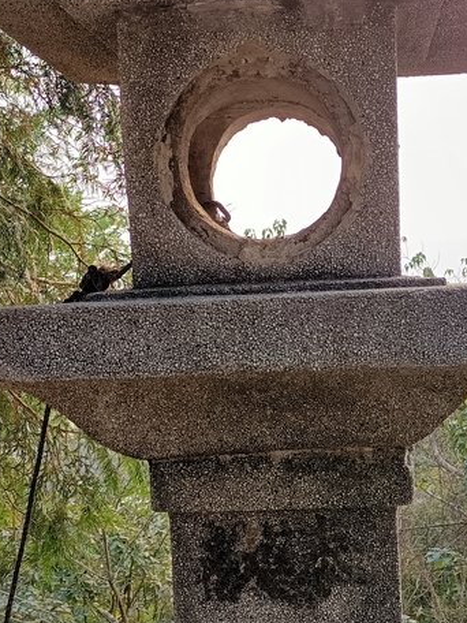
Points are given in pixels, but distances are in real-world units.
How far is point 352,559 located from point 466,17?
152cm

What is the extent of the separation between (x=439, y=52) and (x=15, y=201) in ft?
7.16

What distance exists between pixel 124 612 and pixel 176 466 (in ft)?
18.9

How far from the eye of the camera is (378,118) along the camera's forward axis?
2.21m

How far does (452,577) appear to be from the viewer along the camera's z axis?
7547mm

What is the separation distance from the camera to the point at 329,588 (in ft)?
7.32

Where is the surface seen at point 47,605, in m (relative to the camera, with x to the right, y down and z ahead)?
(-1.27, 2.02, 6.14)

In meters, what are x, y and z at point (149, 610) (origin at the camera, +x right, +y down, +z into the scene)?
(-0.75, 2.70, 8.03)

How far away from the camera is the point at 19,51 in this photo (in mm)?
4231

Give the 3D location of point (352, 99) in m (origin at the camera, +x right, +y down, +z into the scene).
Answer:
(0.29, -0.52, 2.21)

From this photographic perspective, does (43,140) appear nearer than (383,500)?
No

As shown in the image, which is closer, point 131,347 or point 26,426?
point 131,347

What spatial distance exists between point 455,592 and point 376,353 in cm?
633

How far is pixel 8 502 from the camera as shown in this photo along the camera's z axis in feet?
14.4

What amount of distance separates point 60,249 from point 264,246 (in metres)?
2.66

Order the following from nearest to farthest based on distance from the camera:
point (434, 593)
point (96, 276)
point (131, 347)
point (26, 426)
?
point (131, 347) → point (96, 276) → point (26, 426) → point (434, 593)

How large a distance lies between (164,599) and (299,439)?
20.7 feet

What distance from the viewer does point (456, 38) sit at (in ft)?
8.81

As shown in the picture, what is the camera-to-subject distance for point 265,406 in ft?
6.93

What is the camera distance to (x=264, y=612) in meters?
2.25

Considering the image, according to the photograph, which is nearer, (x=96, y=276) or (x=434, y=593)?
(x=96, y=276)

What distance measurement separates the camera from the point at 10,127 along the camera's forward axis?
4331mm

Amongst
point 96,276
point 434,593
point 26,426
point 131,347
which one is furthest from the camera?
point 434,593
